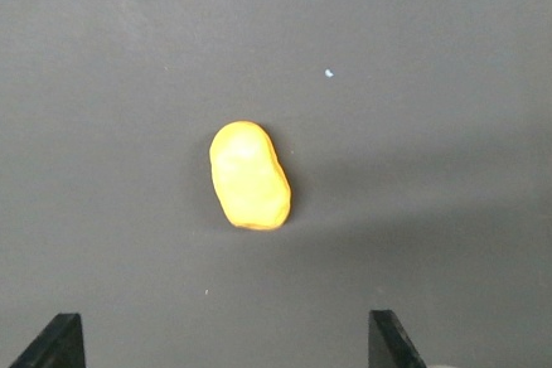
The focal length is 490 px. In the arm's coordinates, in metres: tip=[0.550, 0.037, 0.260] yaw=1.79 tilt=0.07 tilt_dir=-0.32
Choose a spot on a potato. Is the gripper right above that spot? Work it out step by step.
Potato: pixel (251, 177)
Where the gripper would land: (256, 195)
Gap right in the picture: about -0.004 m
Gap up in the picture: about 0.015 m
Picture right, in the arm's axes = (cos(yaw), sin(yaw)) = (cos(1.79), sin(1.79)) = (-0.217, 0.976)
Picture up, in the arm's axes = (-sin(yaw), cos(yaw)) = (-0.976, -0.217)
Move = gap right * picture right + gap up * picture up = -0.004 * (-0.217, 0.976) + 0.015 * (-0.976, -0.217) = (-0.014, -0.007) m
Goal = tip + move = (0.550, 0.037) + (-0.014, -0.007) = (0.536, 0.030) m
Length of the move = sqrt((-0.014)^2 + (-0.007)^2) = 0.016 m
Lined up (within 0.02 m)? 0.016 < 0.02, so yes
